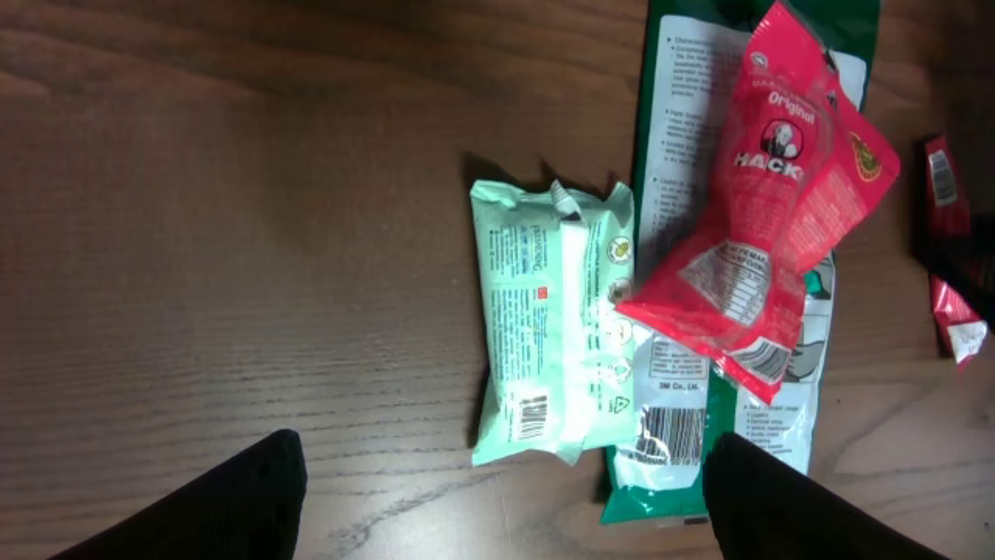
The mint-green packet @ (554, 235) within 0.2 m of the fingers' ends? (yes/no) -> Yes
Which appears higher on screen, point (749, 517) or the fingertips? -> The fingertips
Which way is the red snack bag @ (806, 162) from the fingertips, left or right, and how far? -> 12.9 cm to the right
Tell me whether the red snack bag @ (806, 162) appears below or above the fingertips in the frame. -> Above
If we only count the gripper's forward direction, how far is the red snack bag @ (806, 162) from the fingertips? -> 14.1 cm
